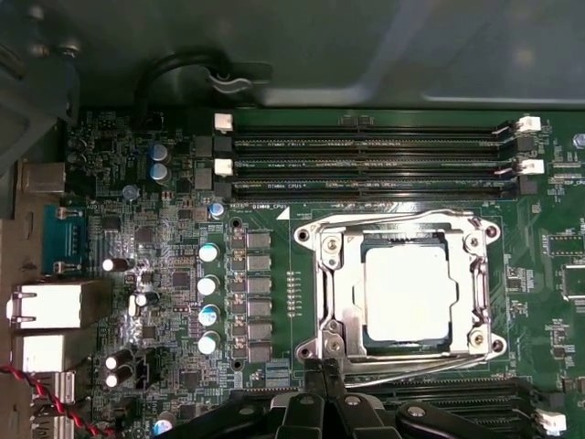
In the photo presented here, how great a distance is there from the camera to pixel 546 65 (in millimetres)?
147

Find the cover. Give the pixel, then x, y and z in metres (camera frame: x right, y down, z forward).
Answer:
(335, 291), at (0.021, 0.031, 0.168)

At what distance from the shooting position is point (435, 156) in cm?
17.9

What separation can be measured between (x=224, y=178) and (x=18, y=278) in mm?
91

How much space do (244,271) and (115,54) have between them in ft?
0.34

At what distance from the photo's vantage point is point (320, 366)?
14.5 centimetres

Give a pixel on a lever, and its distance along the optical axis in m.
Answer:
(402, 375), 0.171 m

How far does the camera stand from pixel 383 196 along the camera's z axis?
17.7cm

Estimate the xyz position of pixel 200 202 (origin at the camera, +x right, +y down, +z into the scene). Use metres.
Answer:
(-0.043, -0.010, 0.173)

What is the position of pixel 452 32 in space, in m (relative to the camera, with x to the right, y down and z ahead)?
(0.056, -0.066, 0.124)

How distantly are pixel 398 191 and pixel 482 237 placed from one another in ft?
0.15

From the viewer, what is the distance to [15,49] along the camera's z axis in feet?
0.34

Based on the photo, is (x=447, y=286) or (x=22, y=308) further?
(x=447, y=286)

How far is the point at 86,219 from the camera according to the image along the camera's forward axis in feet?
0.56

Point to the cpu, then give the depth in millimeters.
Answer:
(409, 294), 168 millimeters

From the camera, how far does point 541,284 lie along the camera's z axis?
18.0cm

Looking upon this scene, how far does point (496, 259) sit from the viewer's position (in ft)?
0.59

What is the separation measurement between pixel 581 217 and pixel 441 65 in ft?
0.38

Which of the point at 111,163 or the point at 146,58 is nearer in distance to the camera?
the point at 146,58
